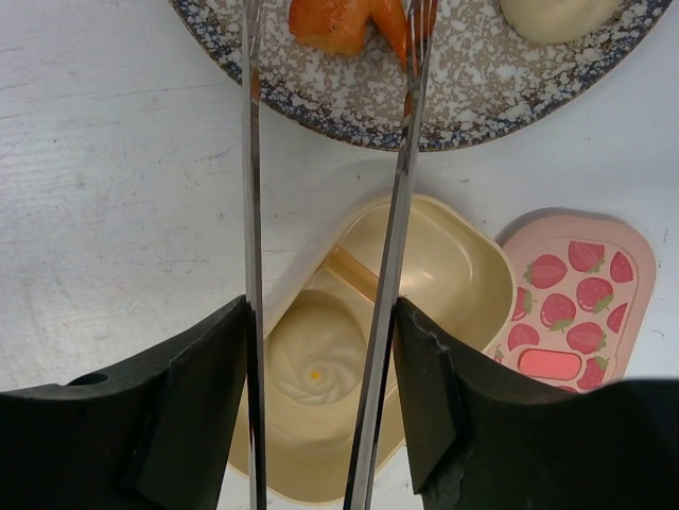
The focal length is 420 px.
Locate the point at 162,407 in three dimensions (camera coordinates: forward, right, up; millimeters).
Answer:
(73, -31, -26)

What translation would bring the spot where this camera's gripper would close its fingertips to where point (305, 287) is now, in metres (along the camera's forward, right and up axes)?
(0.099, -0.014, 0.001)

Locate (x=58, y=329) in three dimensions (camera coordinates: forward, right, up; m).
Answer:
(0.256, -0.175, -0.043)

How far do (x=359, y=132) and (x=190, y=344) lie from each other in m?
0.149

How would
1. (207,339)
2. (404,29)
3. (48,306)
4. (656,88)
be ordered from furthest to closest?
(48,306) > (656,88) > (404,29) > (207,339)

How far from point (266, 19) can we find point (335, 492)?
10.41 inches

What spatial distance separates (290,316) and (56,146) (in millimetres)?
160

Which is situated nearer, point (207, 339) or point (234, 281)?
point (207, 339)

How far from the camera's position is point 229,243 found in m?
0.245

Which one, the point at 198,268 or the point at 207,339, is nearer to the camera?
the point at 207,339

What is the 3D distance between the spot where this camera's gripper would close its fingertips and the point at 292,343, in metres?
0.083

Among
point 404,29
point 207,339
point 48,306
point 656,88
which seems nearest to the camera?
point 207,339

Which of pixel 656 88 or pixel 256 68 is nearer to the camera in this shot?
pixel 256 68

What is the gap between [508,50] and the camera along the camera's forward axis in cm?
21.4

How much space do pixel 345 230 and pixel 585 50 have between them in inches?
6.02

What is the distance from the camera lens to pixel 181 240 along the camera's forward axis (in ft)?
0.800

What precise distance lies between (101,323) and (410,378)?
0.220 m

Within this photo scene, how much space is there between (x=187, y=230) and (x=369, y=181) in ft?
0.360

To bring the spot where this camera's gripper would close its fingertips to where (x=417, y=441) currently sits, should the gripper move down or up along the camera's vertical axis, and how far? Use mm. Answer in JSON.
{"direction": "down", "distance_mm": 29}

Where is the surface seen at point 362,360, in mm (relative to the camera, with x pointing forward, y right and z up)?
(232, 13, -55)

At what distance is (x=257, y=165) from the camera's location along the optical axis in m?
0.233

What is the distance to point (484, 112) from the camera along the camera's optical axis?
21.6 cm

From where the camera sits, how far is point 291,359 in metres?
0.225

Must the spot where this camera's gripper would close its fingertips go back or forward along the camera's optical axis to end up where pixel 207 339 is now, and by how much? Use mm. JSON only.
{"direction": "back", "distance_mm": 48}

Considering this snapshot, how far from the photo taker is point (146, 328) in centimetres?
25.8

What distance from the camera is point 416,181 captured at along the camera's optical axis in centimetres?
23.9

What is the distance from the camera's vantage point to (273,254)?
9.75 inches
